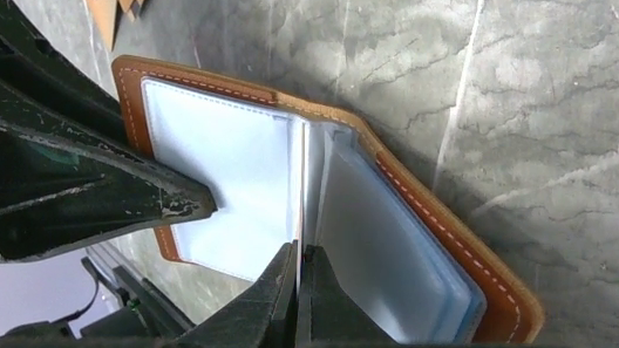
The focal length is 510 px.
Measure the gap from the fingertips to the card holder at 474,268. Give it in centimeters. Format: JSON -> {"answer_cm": 5.1}
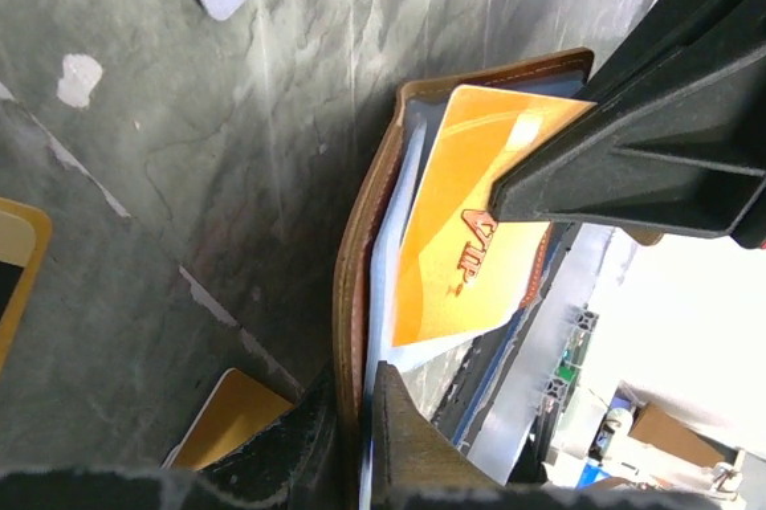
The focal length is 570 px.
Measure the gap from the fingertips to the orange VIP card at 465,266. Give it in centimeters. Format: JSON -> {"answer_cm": 5.0}
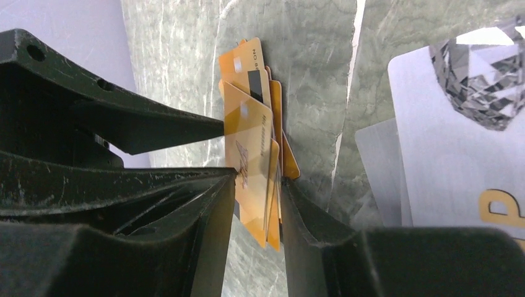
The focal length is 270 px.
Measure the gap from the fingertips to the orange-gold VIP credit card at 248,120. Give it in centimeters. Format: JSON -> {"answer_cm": 3.6}
